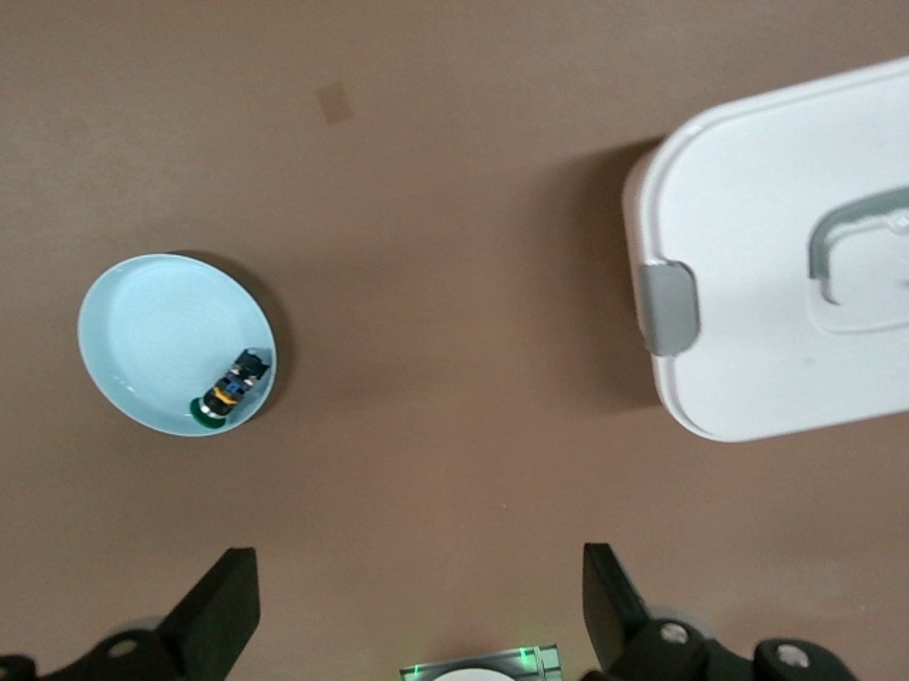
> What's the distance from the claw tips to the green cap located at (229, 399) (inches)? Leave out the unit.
16
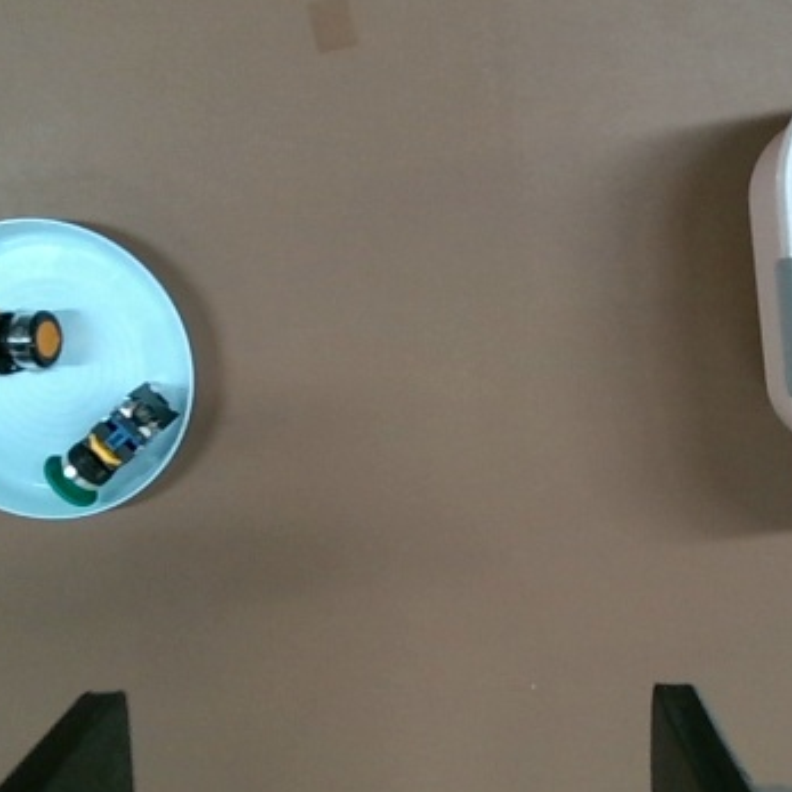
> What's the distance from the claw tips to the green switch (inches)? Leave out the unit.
16
